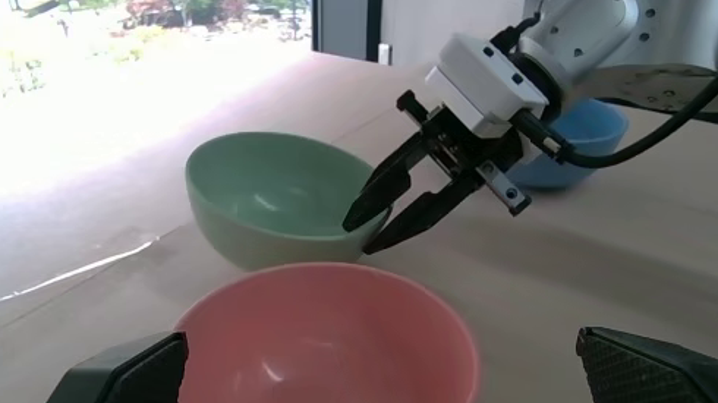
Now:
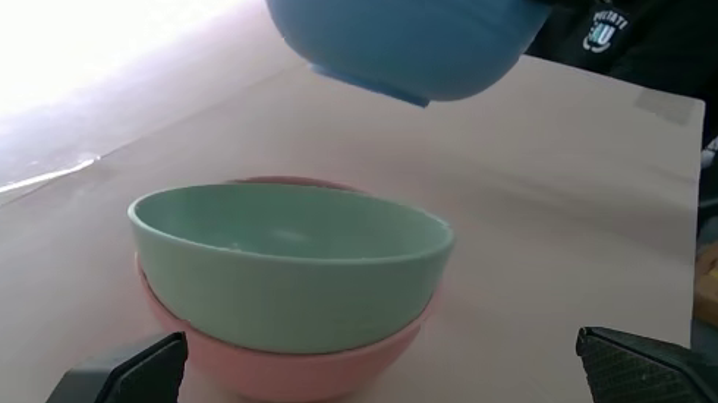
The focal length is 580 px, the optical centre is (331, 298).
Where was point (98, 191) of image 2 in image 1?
[155, 273]
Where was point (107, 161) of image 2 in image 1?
[165, 241]
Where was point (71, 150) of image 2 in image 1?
[132, 231]
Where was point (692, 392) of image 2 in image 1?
on the gripper
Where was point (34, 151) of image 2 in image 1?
[99, 234]
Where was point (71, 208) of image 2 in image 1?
[127, 293]
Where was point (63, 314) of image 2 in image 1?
out of view
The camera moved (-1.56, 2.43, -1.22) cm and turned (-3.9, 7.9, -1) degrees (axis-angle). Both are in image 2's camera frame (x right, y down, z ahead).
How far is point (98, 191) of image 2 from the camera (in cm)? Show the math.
Same point in image 1: (155, 273)
Lens distortion: small
Without the rotation = (155, 273) rotated by (3.9, -7.9, 1) degrees = (63, 227)
Disparity in y = 227 - 191 = 36 px
Pixels from centre = 227 - 298 = -71 px
Depth = (focal length * move down - pixels from centre * move ahead) / disparity = (580 * 2.43 - (-71) * (-1.22)) / 36 = (1409.4 - 86.62) / 36 = 1322.78 / 36 = 36.7 cm
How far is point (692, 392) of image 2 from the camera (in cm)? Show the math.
Same point in image 1: it moves with the camera, so can't triangulate
Depth ≈ 7.2 cm
